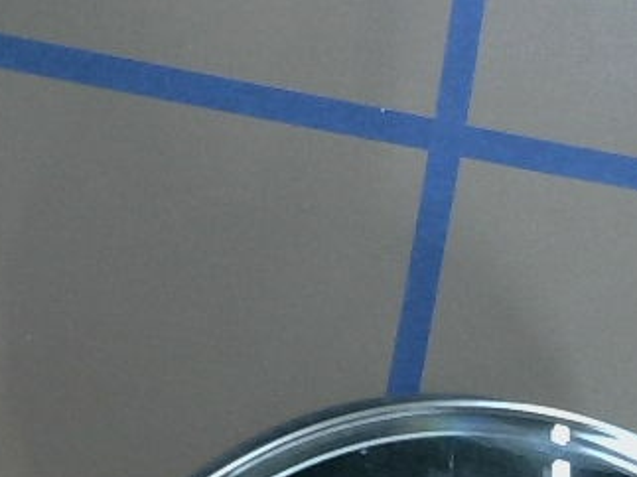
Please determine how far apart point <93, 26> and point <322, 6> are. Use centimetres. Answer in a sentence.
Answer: The real-world distance between point <93, 26> and point <322, 6> is approximately 6.8 cm.
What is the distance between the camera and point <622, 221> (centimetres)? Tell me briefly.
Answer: Along the camera's viewing axis, point <622, 221> is 28.1 cm out.
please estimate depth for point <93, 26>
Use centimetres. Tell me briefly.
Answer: The distance from the camera to point <93, 26> is 28.8 cm.
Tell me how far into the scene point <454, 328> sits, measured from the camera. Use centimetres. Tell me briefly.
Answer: The camera depth at point <454, 328> is 27.9 cm.
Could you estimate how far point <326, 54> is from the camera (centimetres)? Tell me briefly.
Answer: The camera depth at point <326, 54> is 28.7 cm.
